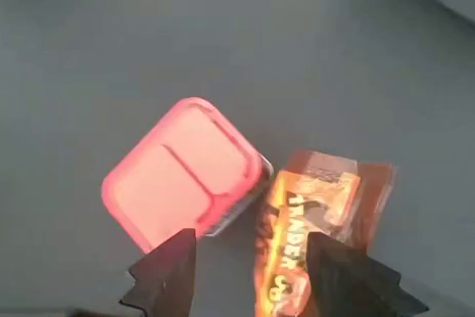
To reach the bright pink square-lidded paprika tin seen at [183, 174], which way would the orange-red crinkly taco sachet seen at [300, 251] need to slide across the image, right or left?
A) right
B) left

B) left

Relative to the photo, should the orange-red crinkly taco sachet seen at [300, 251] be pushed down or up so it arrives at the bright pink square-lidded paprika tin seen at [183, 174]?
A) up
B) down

A) up

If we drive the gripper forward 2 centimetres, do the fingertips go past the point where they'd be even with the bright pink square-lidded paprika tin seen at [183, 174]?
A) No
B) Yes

A) No

